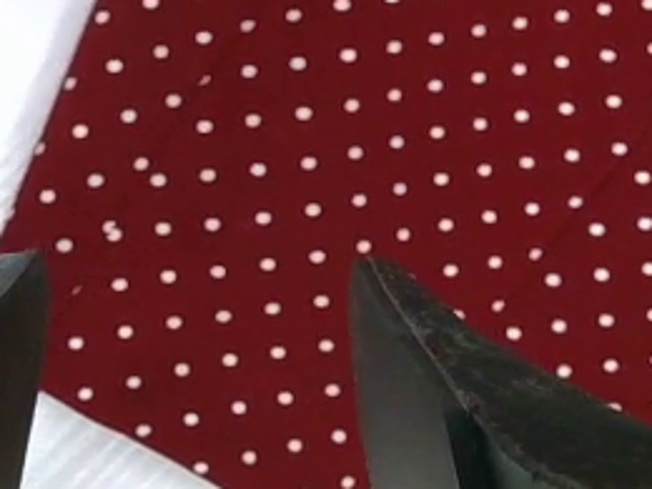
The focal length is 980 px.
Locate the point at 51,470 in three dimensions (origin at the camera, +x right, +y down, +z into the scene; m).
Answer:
(-0.073, 0.059, 0.258)

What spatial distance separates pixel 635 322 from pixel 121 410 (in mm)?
138

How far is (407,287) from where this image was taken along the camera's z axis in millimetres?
129

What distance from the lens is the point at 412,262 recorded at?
0.856 feet

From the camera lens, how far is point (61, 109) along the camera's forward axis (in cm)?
23.6

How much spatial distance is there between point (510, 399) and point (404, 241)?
0.551 feet

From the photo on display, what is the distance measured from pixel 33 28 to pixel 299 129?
0.072m

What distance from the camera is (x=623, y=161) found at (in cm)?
26.6

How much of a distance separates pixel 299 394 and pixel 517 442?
7.21 inches

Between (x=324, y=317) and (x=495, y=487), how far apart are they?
18.3 centimetres

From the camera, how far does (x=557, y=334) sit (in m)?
0.270

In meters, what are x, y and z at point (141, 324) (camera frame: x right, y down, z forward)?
(-0.047, 0.020, 0.249)

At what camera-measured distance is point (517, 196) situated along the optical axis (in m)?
0.263

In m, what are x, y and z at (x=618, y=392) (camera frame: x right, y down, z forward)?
(0.078, 0.039, 0.275)

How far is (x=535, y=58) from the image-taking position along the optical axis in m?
0.259

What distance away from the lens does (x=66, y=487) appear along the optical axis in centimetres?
25.9

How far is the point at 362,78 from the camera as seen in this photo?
0.250m

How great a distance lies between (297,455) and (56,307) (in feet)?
0.244
